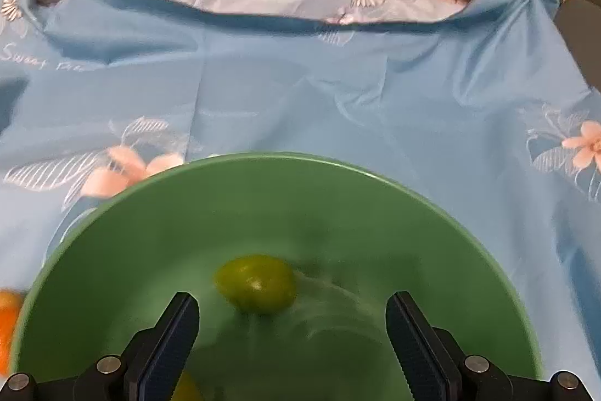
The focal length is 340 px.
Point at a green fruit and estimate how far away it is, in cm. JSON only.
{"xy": [258, 282], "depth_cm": 17.5}
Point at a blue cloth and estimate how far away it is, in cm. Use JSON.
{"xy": [475, 106], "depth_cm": 44.6}
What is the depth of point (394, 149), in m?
0.338
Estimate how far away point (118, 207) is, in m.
0.135
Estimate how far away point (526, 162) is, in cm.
35.6
